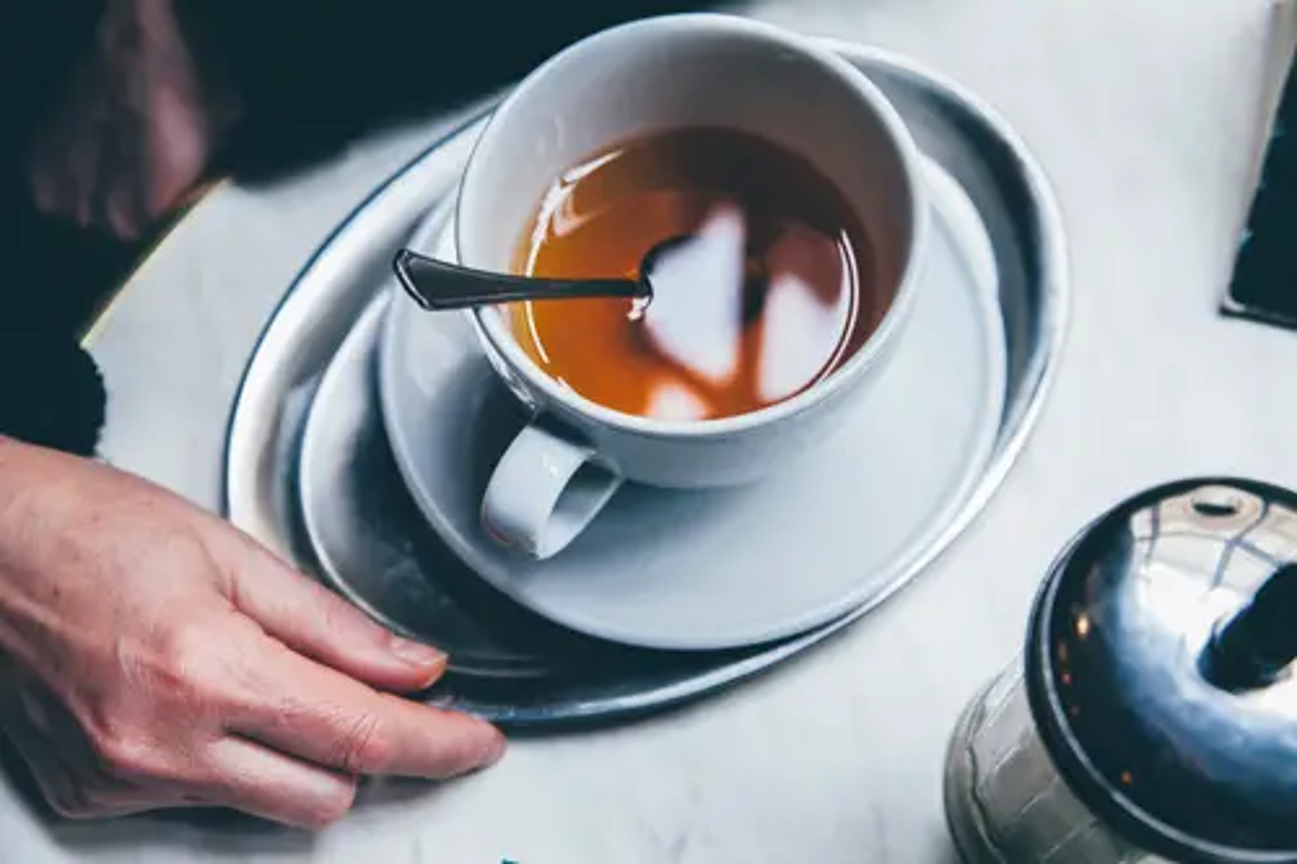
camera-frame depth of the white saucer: 23 in.
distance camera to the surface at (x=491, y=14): 26 in.
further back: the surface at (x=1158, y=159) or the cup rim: The surface at (x=1158, y=159).
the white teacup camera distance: 24 in.
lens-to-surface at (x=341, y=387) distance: 25 in.
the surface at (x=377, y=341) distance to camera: 25 in.
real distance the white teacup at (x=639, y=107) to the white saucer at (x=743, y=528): 4 in.
